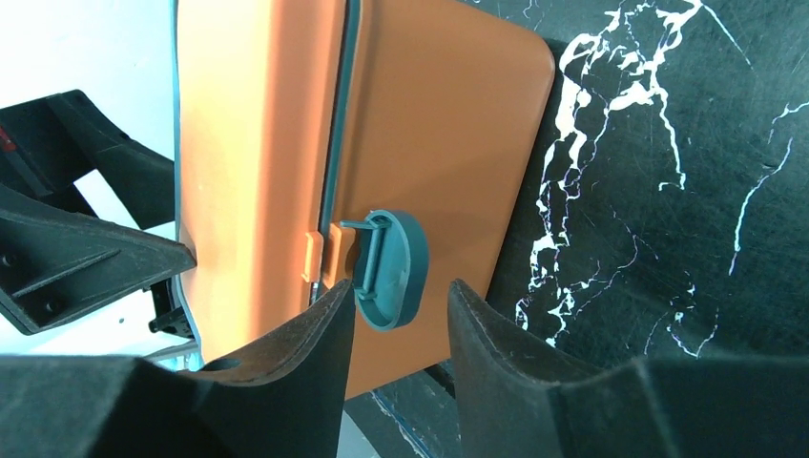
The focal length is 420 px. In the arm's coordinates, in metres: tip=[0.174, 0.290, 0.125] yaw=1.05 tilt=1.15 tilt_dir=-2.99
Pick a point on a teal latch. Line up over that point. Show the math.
Teal latch: at (390, 269)
Spot straight below the gripper: (405, 285)
Error right in the picture ≈ -0.014 m
Error up in the picture ≈ 0.004 m
Picture right, in the arm's axes = (cos(yaw), sin(yaw)) = (cos(1.05), sin(1.05)) = (0.498, 0.867)
Picture up, in the arm's axes = (-sin(yaw), cos(yaw)) = (-0.867, 0.498)
Move = error right × picture right + error up × picture up = -0.014 × (0.498, 0.867) + 0.004 × (-0.867, 0.498) = (-0.010, -0.010) m
Goal = tip + move = (0.174, 0.290) + (-0.010, -0.010) = (0.164, 0.280) m
Distance to move = √((-0.010)² + (-0.010)²) = 0.014 m
Lined up already (within 0.02 m)? 0.014 < 0.02, so yes
